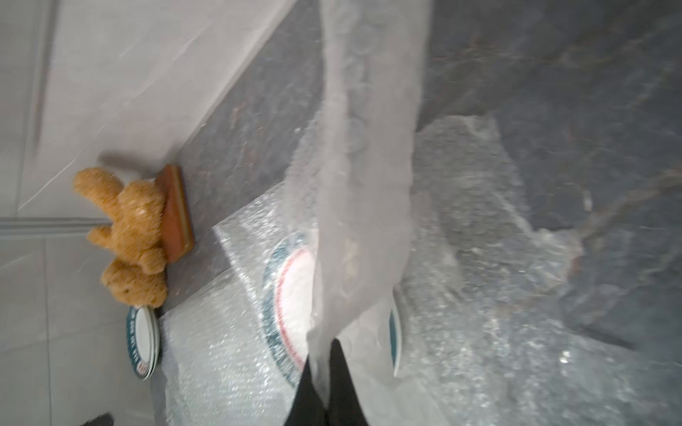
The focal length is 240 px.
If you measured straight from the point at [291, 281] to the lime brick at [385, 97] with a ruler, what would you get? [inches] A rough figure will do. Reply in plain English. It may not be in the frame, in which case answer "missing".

missing

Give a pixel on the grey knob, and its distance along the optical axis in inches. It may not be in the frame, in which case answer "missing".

missing

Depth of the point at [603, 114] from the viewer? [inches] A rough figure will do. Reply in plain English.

The camera is 7 in from the point at [603, 114].

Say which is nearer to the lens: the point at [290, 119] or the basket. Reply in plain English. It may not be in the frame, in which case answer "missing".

missing

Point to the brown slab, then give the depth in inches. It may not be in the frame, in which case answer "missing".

[177, 214], 20 in

